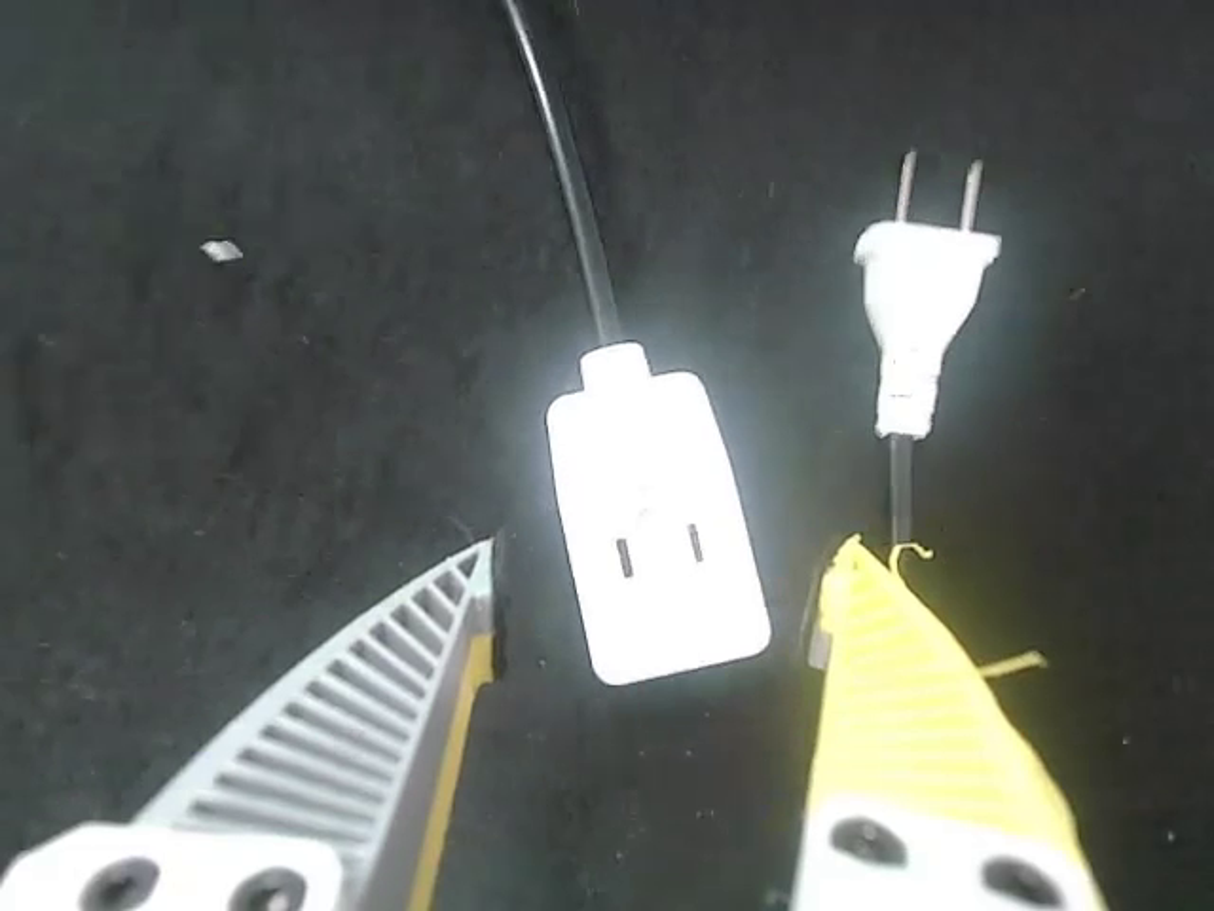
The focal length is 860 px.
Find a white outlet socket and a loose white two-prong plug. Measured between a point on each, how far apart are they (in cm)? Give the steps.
White outlet socket: at (655, 539), depth ≈ 13.8 cm
Loose white two-prong plug: at (924, 306), depth ≈ 16.2 cm
Gap in the image plane ≈ 6.6 cm
Depth gap = 16.2 − 13.8 = 2.4 cm
Straight-line distance = √(gap in the image plane² + depth gap²) = √(6.6² + 2.4²) = 7.0 cm
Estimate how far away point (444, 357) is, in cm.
16.8
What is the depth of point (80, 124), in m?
0.18
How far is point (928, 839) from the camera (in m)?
0.07
